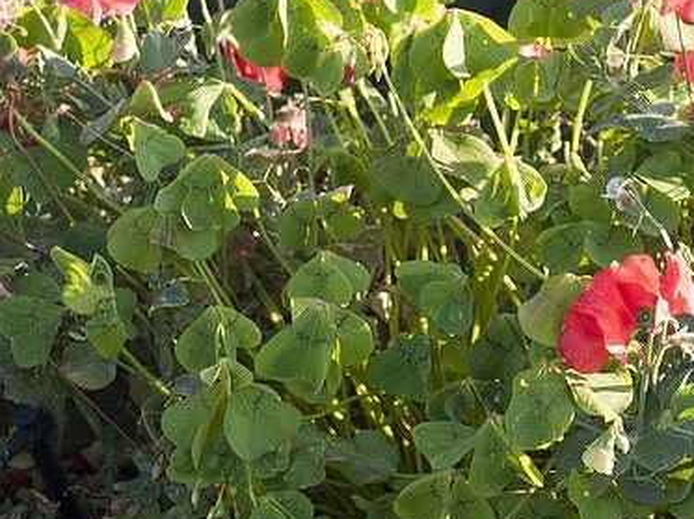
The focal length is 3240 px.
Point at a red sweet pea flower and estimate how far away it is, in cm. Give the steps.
Position in the image: (624, 309)
Opposite edges: (560, 350), (685, 268)
Size in pixels = √((685 − 560)² + (350 − 268)²) = 149 px
Real size ≈ 6.2 cm
Distance from the camera = focal length × real size ÷ size in pixels = 3240 × 6.2 ÷ 149 = 134.8 cm
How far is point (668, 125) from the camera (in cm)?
142.3
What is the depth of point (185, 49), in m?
1.506
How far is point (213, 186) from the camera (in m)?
1.408
